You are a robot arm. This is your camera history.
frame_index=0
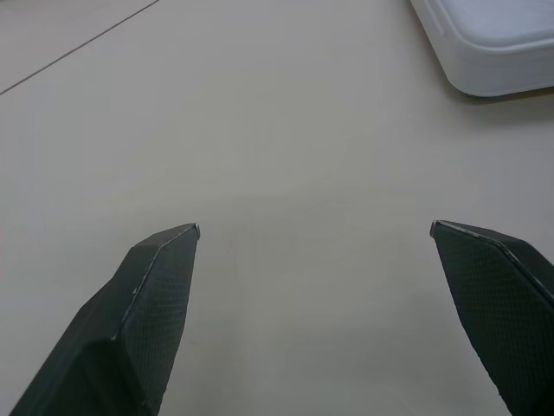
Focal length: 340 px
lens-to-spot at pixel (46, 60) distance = 24 centimetres
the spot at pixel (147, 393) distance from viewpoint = 6 centimetres
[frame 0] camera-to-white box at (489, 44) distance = 12 centimetres
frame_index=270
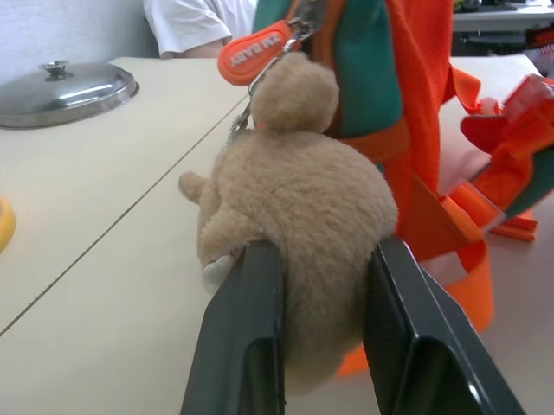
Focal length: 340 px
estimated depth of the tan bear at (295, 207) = 8 centimetres
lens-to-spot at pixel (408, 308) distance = 6 centimetres
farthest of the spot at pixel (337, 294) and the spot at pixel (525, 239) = the spot at pixel (525, 239)
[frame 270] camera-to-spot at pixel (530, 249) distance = 25 centimetres
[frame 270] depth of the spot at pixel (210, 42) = 81 centimetres
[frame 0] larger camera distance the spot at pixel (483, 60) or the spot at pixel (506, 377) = the spot at pixel (483, 60)
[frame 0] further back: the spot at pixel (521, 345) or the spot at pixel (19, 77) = the spot at pixel (19, 77)
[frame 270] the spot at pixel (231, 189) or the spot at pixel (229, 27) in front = the spot at pixel (231, 189)
